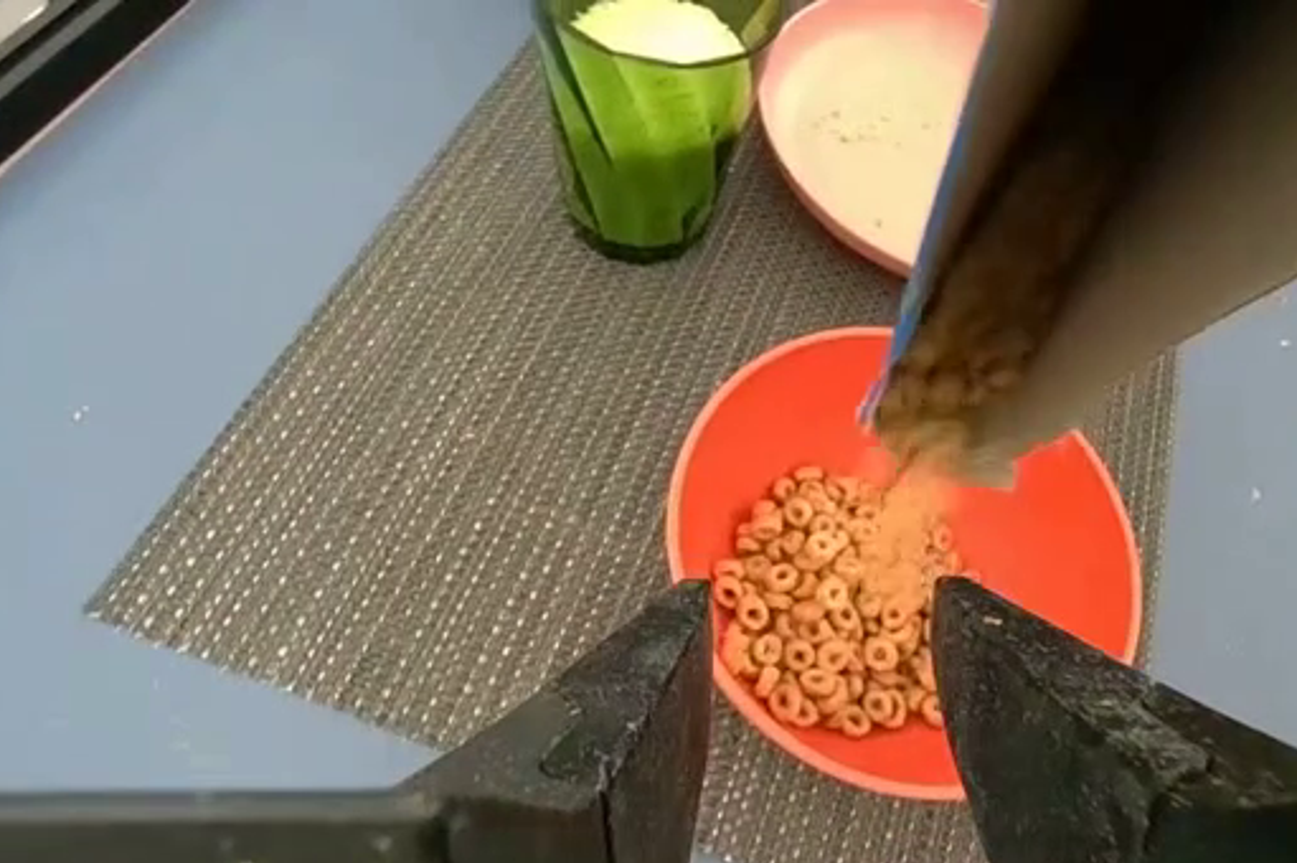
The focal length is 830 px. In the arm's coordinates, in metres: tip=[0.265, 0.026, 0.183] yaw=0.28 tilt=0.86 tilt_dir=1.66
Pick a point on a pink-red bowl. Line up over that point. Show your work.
Pink-red bowl: at (899, 572)
Going straight down, the gripper lands at: (680, 782)
Error right in the image ≈ 0.072 m
Error up in the image ≈ 0.070 m
Image right, in the arm's axes = (cos(yaw), sin(yaw)) = (cos(0.28), sin(0.28)) = (0.961, 0.276)
Image up, in the arm's axes = (-sin(yaw), cos(yaw)) = (-0.276, 0.961)
Move = error right · image right + error up · image up = 0.072 · (0.961, 0.276) + 0.070 · (-0.276, 0.961) = (0.050, 0.087) m
Target = tip + move = (0.265, 0.026) + (0.050, 0.087) = (0.315, 0.113) m
Length of the move = √(0.050² + 0.087²) = 0.100 m
Lined up to begin with (within 0.02 m)? 0.100 ≥ 0.02, so no
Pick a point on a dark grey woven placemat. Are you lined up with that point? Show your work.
Dark grey woven placemat: at (430, 483)
Going straight down, the gripper lands at: (680, 782)
Error right in the image ≈ -0.096 m
Error up in the image ≈ 0.099 m
Image right, in the arm's axes = (cos(yaw), sin(yaw)) = (cos(0.28), sin(0.28)) = (0.961, 0.276)
Image up, in the arm's axes = (-sin(yaw), cos(yaw)) = (-0.276, 0.961)
Move = error right · image right + error up · image up = -0.096 · (0.961, 0.276) + 0.099 · (-0.276, 0.961) = (-0.120, 0.069) m
Target = tip + move = (0.265, 0.026) + (-0.120, 0.069) = (0.145, 0.095) m
Length of the move = √((-0.120)² + 0.069²) = 0.138 m
Lined up (within 0.02 m)? 0.138 ≥ 0.02, so no
